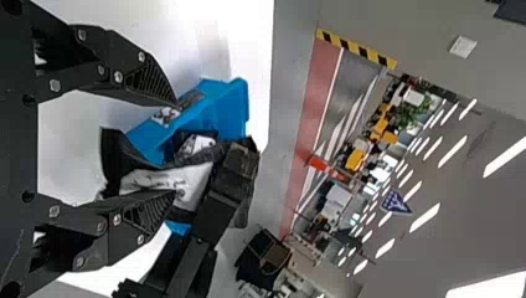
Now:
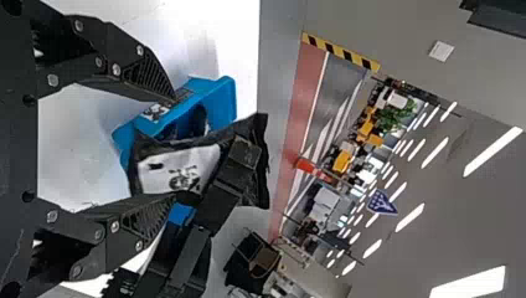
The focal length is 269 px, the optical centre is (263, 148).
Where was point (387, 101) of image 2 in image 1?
[403, 98]
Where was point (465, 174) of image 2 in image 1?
[485, 175]
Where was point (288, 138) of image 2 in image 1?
[300, 136]
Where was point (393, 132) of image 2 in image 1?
[409, 129]
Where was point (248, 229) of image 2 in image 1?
[259, 225]
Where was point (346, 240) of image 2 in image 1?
[358, 238]
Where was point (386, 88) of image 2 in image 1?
[402, 85]
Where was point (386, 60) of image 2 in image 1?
[402, 58]
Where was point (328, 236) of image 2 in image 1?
[339, 234]
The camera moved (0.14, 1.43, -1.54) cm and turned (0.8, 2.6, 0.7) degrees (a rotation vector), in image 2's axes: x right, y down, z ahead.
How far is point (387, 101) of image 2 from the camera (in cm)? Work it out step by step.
In image 1: (403, 98)
Lens distortion: small
With the camera's turn undone = (403, 98) rotated by (-0.8, -2.6, -0.7) degrees = (387, 101)
Parallax in x = 387 - 387 = 0 px, too small to triangulate
Estimated depth: about 1009.6 cm
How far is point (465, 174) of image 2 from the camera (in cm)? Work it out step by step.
In image 1: (485, 175)
Lens distortion: small
With the camera's turn undone = (485, 175) rotated by (-0.8, -2.6, -0.7) degrees = (466, 175)
Parallax in x = 466 - 465 = 1 px, too small to triangulate
Estimated depth: about 451.9 cm
